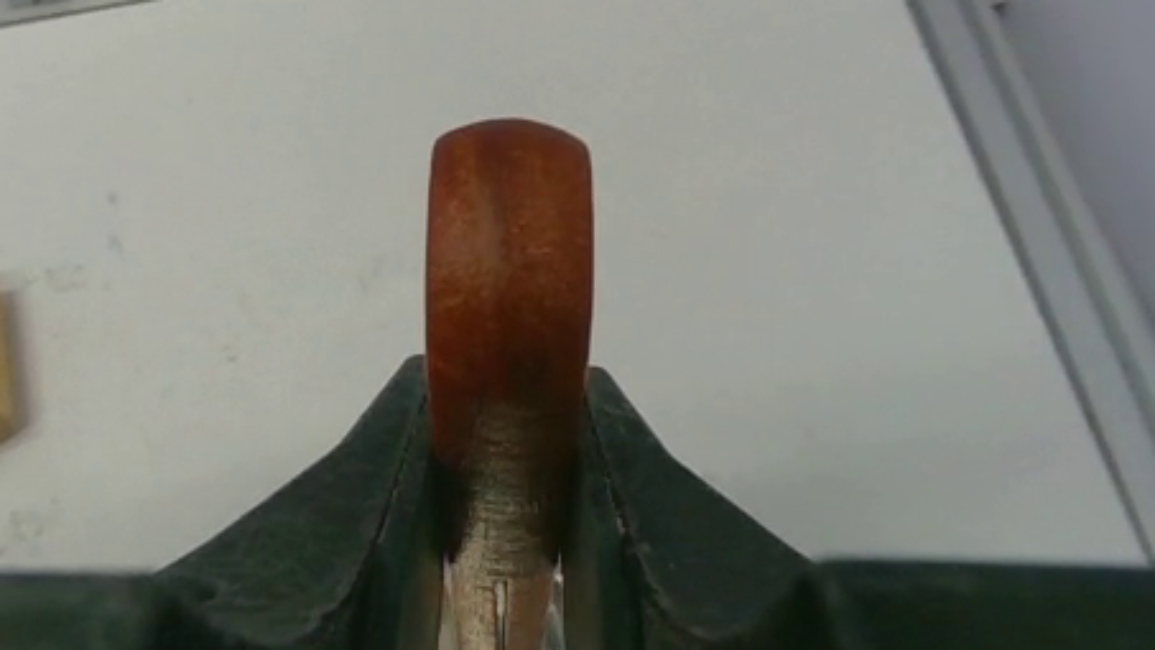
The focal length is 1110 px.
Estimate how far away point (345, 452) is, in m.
0.103
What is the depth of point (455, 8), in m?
0.700
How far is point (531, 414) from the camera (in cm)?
11.1
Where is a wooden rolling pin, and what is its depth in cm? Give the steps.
Location: (511, 166)
Endpoints: (432, 414), (582, 414)
Size in the image = 582 - 432 = 150 px
True size ≈ 1.5 cm
Distance from the camera = focal length · true size / size in the image = 1110 · 1.5 / 150 = 11.1 cm
